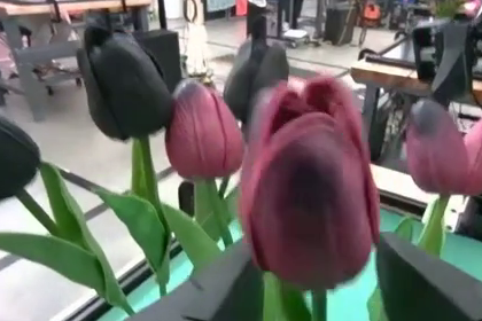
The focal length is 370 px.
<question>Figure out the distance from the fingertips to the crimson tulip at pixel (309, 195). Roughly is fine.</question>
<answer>3 cm</answer>
